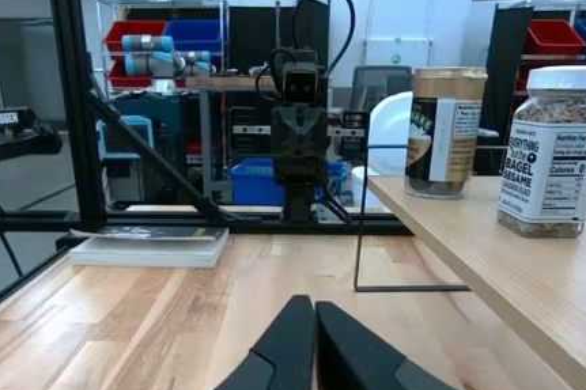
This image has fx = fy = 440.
Suppose the tan-lidded jar at (x=447, y=87) is to be moved into the white-lidded jar at (x=559, y=131)'s column of the photo. Is the needed shift toward the left?
=> no
Sweeping the white-lidded jar at (x=559, y=131) closer to the tan-lidded jar at (x=447, y=87): fingers go on which side of the white-lidded jar at (x=559, y=131), right or left, in the camera view?
=> right
